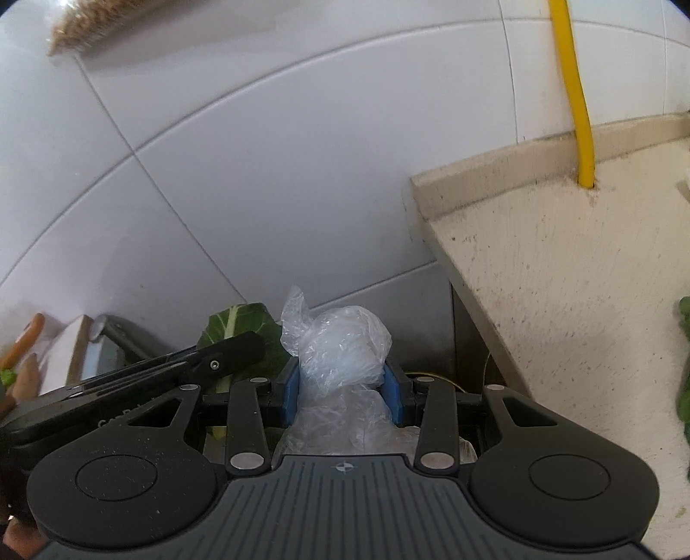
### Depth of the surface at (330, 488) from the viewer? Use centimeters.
4.8 centimeters

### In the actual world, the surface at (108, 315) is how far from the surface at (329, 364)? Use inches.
13.4 inches

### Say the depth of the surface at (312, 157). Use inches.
9.7 inches

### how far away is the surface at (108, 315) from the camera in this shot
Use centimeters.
31.4 centimeters

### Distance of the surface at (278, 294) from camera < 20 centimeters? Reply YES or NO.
NO

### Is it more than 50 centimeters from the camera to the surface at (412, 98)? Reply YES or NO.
NO

